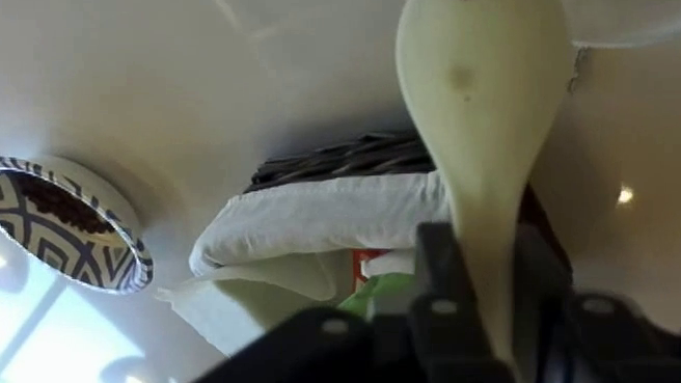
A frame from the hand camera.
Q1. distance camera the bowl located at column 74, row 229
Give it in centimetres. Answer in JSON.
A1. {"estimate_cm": 61.8}

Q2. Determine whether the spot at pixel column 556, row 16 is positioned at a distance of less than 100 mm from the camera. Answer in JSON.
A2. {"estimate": false}

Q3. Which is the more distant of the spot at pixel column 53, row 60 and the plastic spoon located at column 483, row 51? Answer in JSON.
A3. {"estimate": "spot at pixel column 53, row 60"}

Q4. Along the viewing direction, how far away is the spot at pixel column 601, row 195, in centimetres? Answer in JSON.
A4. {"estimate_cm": 38.9}

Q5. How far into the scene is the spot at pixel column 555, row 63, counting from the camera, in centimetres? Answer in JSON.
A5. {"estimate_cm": 15.9}

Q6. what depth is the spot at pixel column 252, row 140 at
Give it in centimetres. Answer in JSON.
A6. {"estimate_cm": 45.8}

